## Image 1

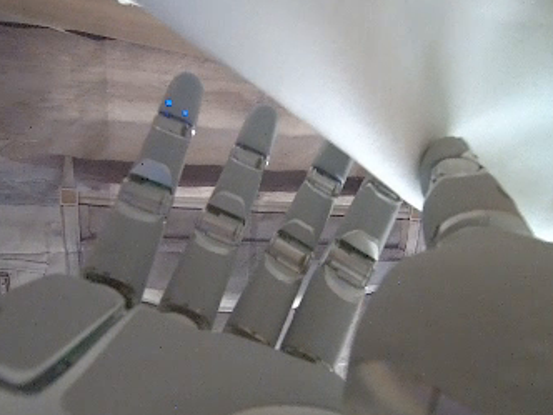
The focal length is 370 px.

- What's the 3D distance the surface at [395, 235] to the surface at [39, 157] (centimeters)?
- ~62.0 centimeters
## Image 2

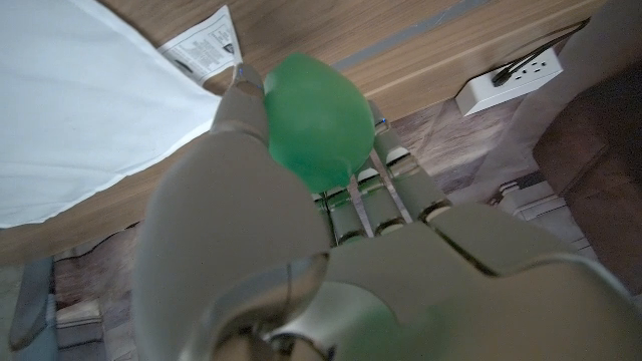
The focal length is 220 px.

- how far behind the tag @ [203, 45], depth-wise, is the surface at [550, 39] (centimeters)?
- ~18.6 centimeters
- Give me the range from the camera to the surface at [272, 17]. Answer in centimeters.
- ~18.6 centimeters
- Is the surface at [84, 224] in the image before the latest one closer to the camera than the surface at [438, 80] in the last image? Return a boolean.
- false
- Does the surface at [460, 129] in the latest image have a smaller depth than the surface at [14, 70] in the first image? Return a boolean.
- true
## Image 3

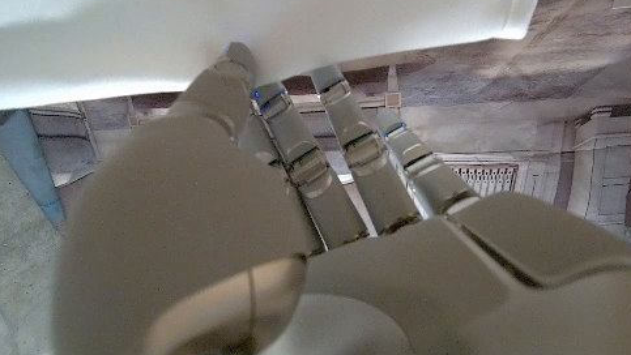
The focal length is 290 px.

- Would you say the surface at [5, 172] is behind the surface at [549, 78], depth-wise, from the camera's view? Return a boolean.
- true
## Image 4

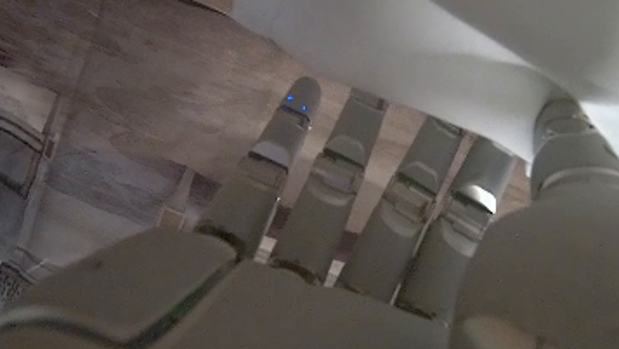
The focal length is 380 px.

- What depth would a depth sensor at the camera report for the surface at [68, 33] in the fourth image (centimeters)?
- ~53.1 centimeters
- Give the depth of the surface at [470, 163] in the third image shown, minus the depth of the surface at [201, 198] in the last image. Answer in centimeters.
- 10.1 centimeters
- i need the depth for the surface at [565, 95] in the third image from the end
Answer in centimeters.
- ~44.3 centimeters
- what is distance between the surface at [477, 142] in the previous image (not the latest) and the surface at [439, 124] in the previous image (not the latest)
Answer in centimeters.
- ~7.7 centimeters
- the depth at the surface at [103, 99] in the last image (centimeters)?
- ~51.4 centimeters
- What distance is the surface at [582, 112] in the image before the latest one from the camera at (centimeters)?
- ~53.5 centimeters
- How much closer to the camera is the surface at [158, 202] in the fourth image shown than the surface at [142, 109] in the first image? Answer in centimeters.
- 10.7 centimeters
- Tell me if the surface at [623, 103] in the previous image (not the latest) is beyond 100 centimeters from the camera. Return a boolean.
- false
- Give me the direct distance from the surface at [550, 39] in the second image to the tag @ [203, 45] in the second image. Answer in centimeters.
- ~53.5 centimeters
